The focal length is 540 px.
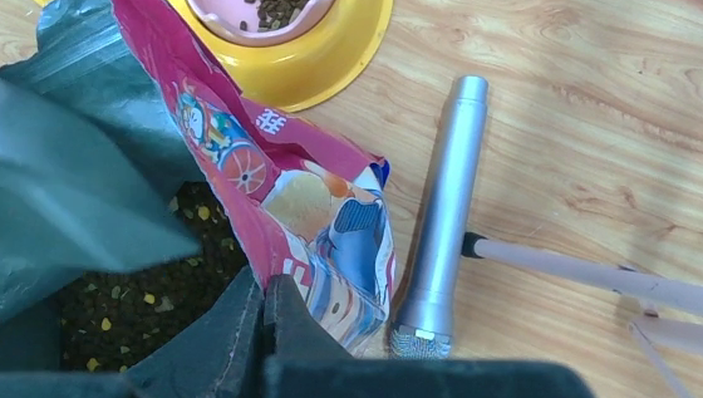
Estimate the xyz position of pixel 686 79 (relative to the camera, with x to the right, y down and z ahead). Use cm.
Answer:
(26.6, -9.5, 46.6)

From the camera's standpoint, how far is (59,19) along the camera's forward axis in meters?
0.17

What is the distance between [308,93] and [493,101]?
153 mm

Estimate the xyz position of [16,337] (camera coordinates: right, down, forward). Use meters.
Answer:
(-0.205, 0.085, 0.304)

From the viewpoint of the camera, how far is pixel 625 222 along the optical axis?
0.45m

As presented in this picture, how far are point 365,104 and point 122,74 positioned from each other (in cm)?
29.1

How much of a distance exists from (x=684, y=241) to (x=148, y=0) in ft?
1.45

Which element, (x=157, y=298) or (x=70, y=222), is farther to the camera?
(x=157, y=298)

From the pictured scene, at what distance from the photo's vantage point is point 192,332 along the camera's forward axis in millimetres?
97

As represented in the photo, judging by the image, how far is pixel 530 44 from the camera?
46.7cm

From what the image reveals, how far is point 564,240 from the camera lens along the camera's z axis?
0.45m

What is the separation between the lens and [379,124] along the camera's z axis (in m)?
0.46

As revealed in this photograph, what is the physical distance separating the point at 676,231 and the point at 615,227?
0.05 m

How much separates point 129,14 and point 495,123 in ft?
1.16

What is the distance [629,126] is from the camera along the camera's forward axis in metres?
0.46

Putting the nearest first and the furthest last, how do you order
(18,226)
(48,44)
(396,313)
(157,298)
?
(48,44)
(18,226)
(157,298)
(396,313)

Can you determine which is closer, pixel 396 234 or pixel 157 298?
pixel 157 298

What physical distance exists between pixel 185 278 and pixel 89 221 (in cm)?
16.3

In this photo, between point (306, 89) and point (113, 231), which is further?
point (306, 89)

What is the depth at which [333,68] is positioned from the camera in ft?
1.46

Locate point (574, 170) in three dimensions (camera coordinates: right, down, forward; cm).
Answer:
(17.7, -2.3, 45.5)

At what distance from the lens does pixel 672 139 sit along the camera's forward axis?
460 mm

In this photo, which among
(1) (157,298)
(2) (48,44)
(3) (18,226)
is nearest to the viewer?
(2) (48,44)
